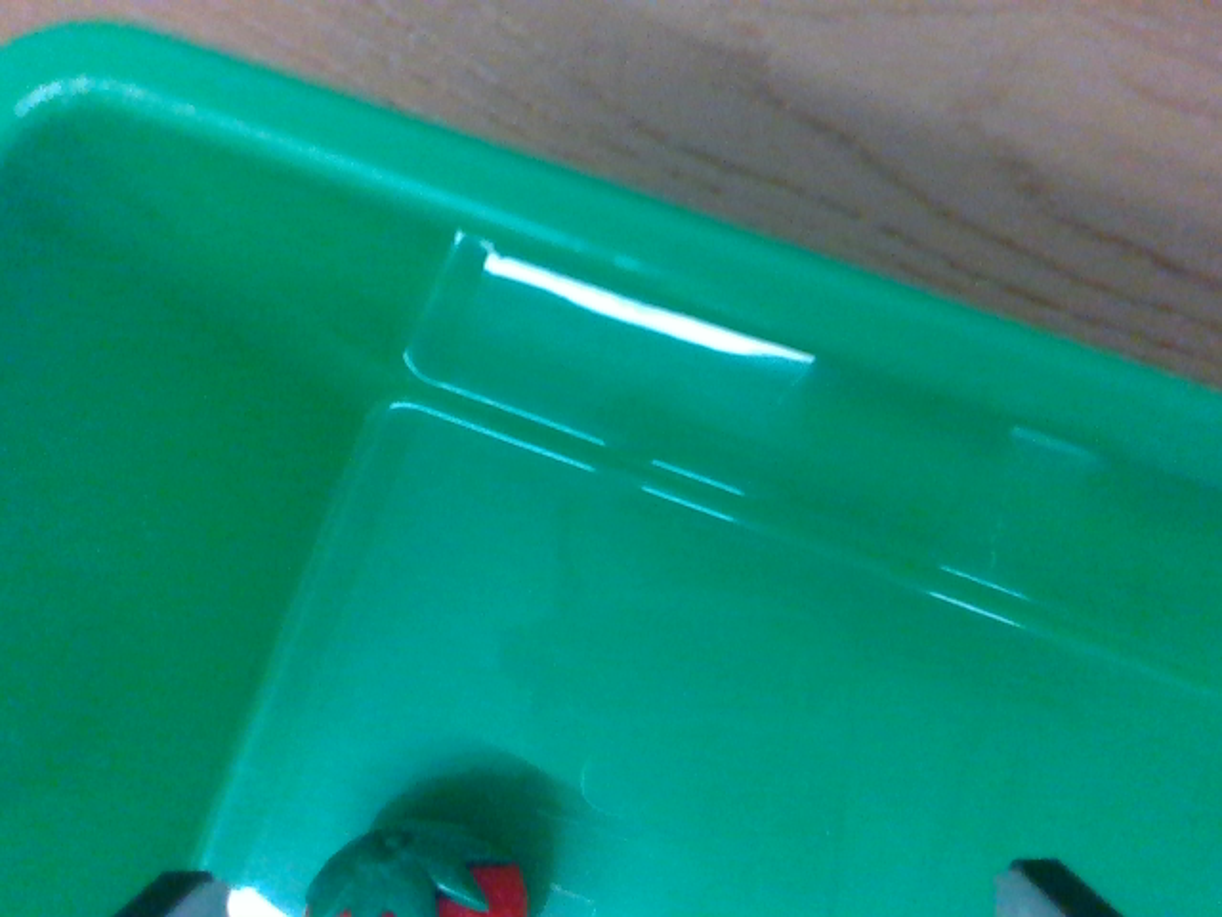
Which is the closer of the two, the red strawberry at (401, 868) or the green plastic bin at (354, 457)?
red strawberry
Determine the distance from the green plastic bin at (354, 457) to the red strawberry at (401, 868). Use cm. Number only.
9.3
